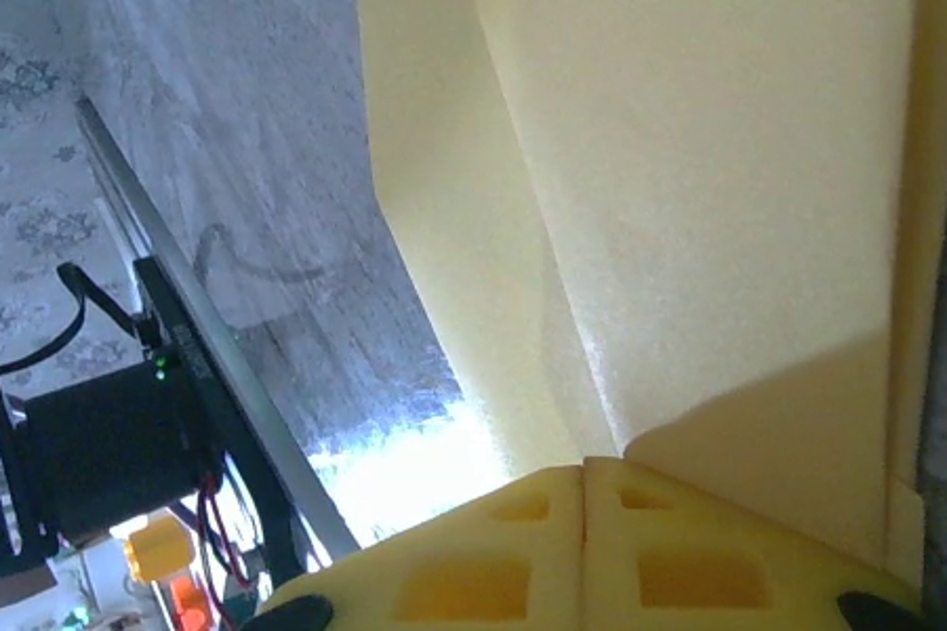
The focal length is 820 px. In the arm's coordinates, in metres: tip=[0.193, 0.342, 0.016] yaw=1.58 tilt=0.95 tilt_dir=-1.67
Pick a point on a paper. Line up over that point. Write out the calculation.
Paper: pixel (722, 110)
Where the gripper would land: (620, 487)
Error right in the image ~ 0.015 m
Error up in the image ~ 0.048 m
Image right, in the arm's axes = (cos(yaw), sin(yaw)) = (cos(1.58), sin(1.58)) = (-0.009, 1.000)
Image up, in the arm's axes = (-sin(yaw), cos(yaw)) = (-1.000, -0.009)
Move = error right * image right + error up * image up = 0.015 * (-0.009, 1.000) + 0.048 * (-1.000, -0.009) = (-0.048, 0.015) m
Target = tip + move = (0.193, 0.342) + (-0.048, 0.015) = (0.145, 0.357) m
Length of the move = sqrt((-0.048)**2 + 0.015**2) = 0.050 m
Already lined up (within 0.02 m)? 0.050 >= 0.02, so no
